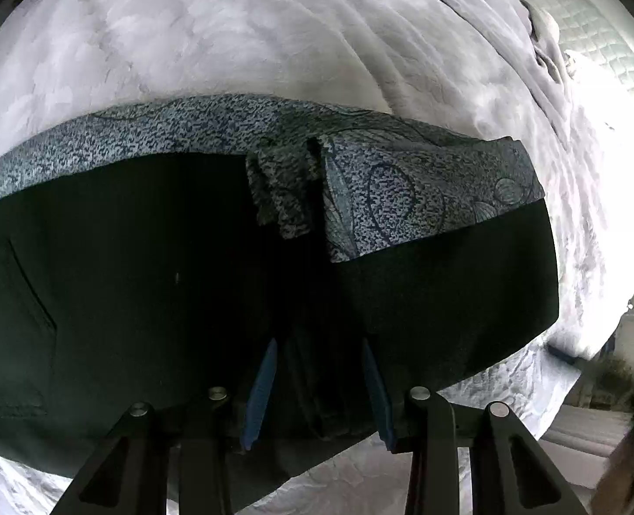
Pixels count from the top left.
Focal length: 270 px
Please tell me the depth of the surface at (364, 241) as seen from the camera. 12.2 centimeters or so.
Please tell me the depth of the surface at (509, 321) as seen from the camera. 12.5 centimeters or so.
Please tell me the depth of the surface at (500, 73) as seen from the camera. 27.3 centimeters or so.
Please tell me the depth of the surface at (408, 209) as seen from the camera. 12.5 centimeters or so.
